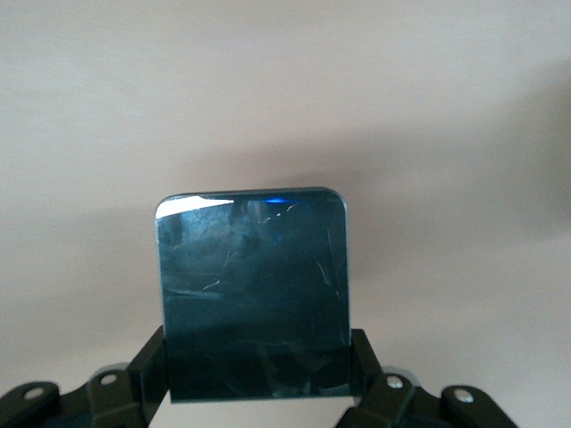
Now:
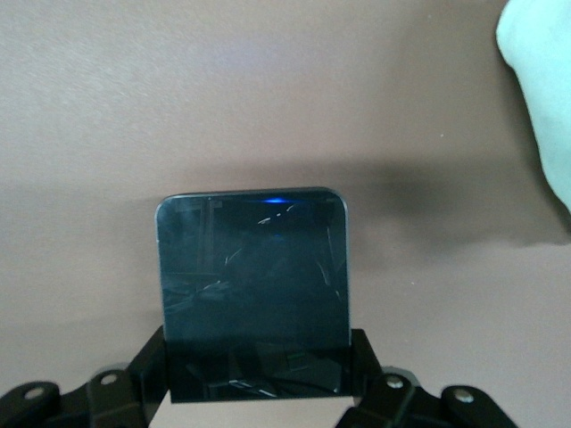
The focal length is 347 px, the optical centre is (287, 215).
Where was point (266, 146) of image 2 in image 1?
[496, 169]
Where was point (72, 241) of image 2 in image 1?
[389, 236]
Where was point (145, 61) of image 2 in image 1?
[436, 129]
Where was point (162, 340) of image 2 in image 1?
on the gripper
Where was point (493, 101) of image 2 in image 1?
out of view
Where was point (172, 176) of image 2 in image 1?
[445, 192]
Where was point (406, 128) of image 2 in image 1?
out of view
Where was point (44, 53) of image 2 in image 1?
[385, 132]
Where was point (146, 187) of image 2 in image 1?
[431, 200]
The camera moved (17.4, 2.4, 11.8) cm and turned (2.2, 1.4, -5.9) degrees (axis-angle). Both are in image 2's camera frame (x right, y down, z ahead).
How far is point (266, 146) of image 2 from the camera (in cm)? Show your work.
Match in image 1: (496, 169)
Lens distortion: small
Without the rotation = (496, 169) rotated by (-2.2, -1.4, 5.9) degrees = (487, 204)
Parallax in x = 487 - 266 = 221 px
Pixels from centre = 487 - 287 = 200 px
Depth = (focal length * move right - pixels from centre * move ahead) / parallax = (347 * 17.4 - 200 * 11.8) / 221 = (6037.8 - 2360) / 221 = 3677.8 / 221 = 16.6 cm
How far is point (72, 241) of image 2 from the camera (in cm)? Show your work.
Match in image 1: (389, 236)
Lens distortion: small
Without the rotation = (389, 236) rotated by (-2.2, -1.4, 5.9) degrees = (377, 259)
Parallax in x = 377 - 72 = 305 px
Pixels from centre = 377 - 287 = 90 px
Depth = (focal length * move right - pixels from centre * move ahead) / parallax = (347 * 17.4 - 90 * 11.8) / 305 = (6037.8 - 1062) / 305 = 4975.8 / 305 = 16.3 cm
